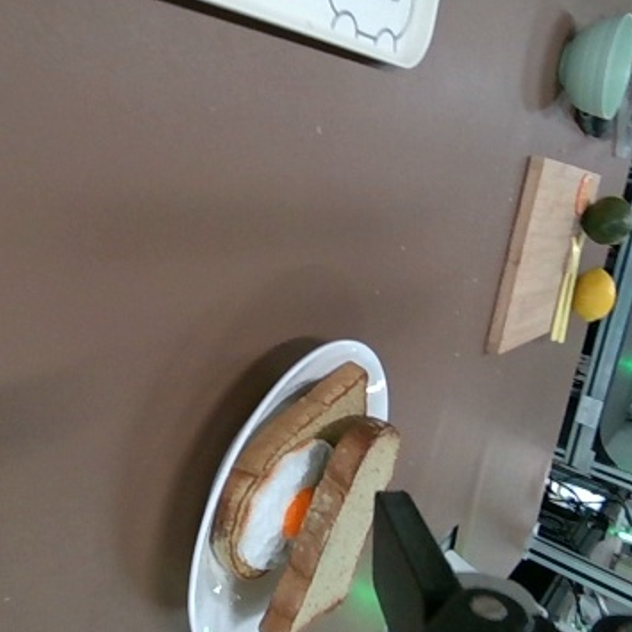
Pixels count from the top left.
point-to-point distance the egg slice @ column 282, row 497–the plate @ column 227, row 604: 8.6 cm.
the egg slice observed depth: 43.0 cm.
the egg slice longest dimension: 8.4 cm.
